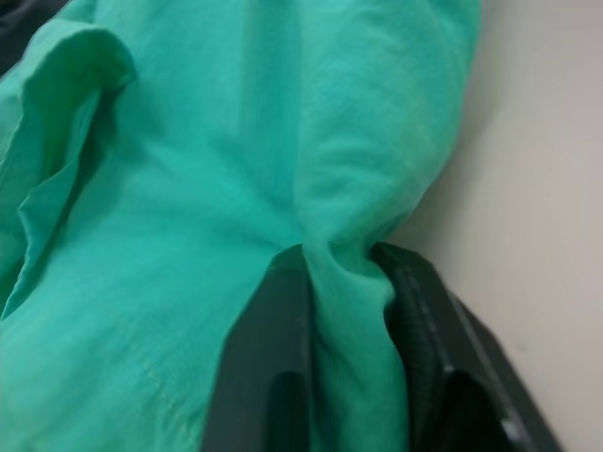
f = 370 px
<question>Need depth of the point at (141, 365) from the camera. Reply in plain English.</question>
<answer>Along the camera's viewing axis, the point at (141, 365) is 8.4 centimeters out.</answer>
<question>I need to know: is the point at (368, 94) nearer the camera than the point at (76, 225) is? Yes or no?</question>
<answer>yes</answer>
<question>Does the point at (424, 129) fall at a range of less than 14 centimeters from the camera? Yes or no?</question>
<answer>yes</answer>
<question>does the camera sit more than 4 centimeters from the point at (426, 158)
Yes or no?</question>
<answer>yes</answer>
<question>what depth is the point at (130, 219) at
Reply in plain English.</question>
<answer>From the viewpoint of this photo, the point at (130, 219) is 11.7 centimeters away.</answer>
